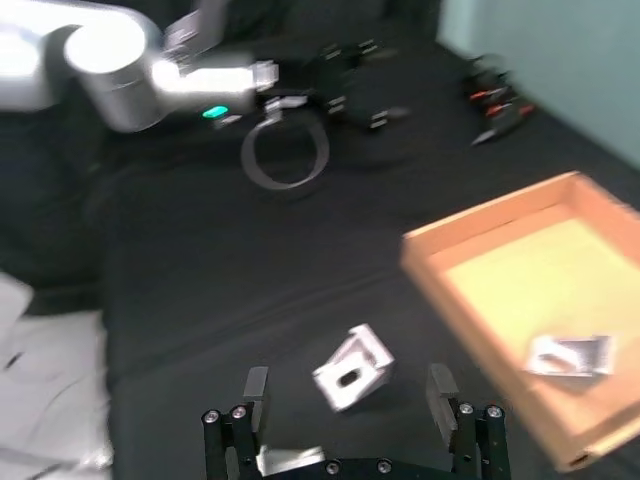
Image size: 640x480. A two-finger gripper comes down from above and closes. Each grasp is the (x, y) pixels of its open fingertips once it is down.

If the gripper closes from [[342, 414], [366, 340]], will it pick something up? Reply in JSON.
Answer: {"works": false, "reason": "slips"}

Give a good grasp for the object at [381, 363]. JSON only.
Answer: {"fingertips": [[340, 344], [374, 399]]}

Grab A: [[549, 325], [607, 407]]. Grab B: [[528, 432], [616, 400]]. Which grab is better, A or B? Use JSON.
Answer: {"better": "A", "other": "slips"}

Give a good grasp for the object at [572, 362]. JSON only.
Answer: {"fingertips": [[553, 320], [592, 413]]}

